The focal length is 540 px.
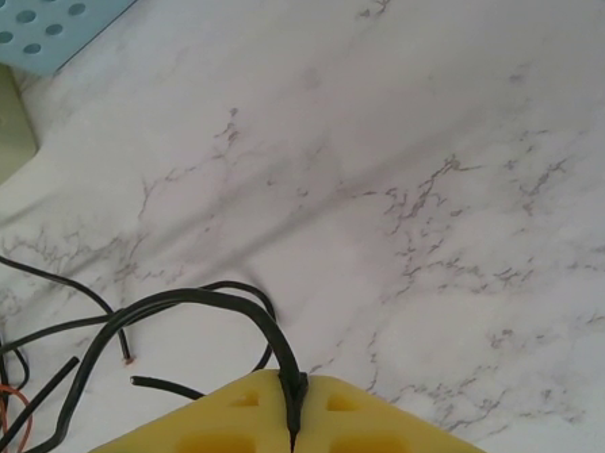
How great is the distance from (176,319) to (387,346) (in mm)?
91

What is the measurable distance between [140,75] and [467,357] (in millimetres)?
184

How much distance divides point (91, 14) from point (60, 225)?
0.101 m

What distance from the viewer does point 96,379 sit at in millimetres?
244

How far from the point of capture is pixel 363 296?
0.200 m

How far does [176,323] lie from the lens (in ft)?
0.752

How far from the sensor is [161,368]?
0.231 m

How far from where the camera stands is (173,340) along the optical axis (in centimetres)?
22.9

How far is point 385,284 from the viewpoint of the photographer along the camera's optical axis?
19.7cm

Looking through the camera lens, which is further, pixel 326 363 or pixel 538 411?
pixel 326 363

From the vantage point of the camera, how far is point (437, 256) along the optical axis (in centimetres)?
19.1

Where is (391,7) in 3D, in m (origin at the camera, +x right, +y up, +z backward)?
(0.034, 0.084, -0.200)

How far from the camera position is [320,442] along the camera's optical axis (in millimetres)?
70

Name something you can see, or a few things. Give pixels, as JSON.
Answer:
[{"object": "black cable", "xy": [199, 296]}]

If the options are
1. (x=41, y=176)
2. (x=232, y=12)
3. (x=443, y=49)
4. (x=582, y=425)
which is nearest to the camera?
(x=582, y=425)

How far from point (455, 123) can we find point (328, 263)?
0.069 metres

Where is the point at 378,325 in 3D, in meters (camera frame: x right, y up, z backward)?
(0.028, -0.036, -0.197)
